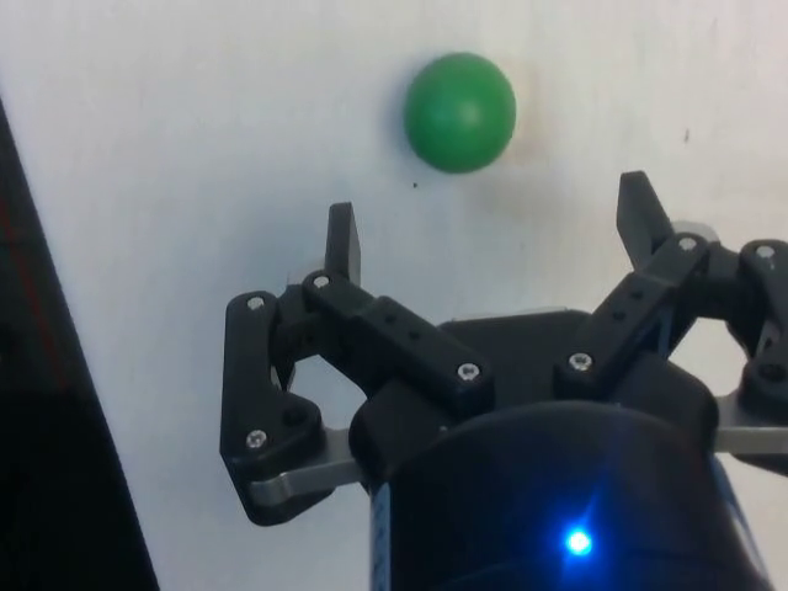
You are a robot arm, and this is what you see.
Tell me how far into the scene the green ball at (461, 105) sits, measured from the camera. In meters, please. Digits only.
0.267

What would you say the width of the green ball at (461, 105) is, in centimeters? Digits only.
4.1

